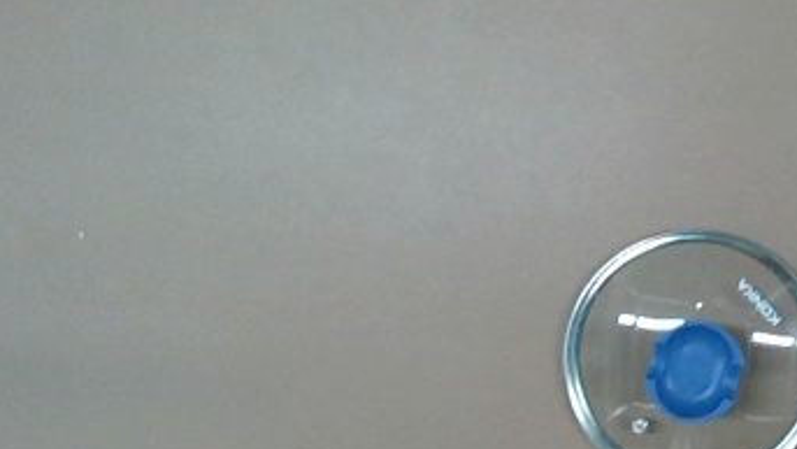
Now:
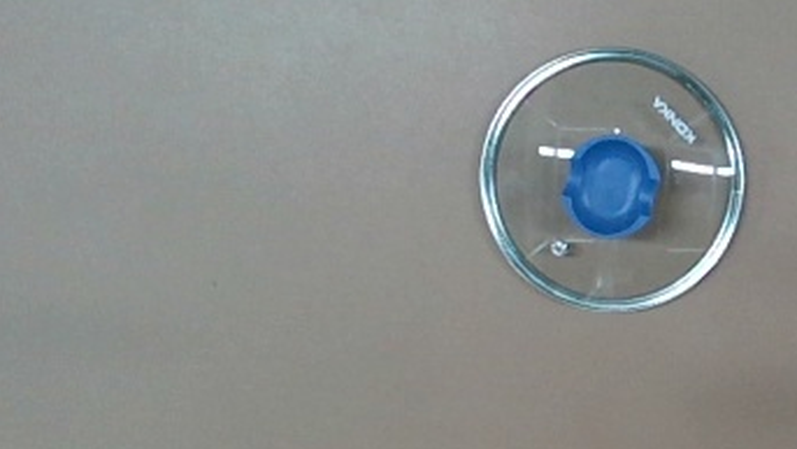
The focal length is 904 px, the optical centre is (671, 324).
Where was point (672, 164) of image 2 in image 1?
[753, 337]
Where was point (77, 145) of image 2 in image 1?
[183, 313]
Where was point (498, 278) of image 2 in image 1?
out of view
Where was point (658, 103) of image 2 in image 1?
[743, 285]
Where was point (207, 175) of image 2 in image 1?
[302, 344]
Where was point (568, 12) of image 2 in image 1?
[655, 195]
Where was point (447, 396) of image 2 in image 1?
out of view
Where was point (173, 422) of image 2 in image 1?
out of view
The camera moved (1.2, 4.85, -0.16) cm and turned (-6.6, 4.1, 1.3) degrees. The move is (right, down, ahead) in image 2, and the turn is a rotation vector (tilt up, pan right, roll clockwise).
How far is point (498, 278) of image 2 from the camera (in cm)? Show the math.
In image 1: out of view, so can't triangulate
Depth ≈ 60.6 cm
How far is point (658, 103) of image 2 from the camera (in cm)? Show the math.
In image 1: (743, 285)
Lens distortion: small
Without the rotation = (743, 285) rotated by (6.6, -4.1, -1.3) degrees = (676, 179)
Disparity in y = 179 - 103 = 76 px
Pixels from centre = 179 - 324 = -145 px
Depth = (focal length × move down - pixels from centre × move ahead) / disparity = (904 × 4.85 - (-145) × (-0.16)) / 76 = (4384.4 - 23.2) / 76 = 4361.2 / 76 = 57.4 cm
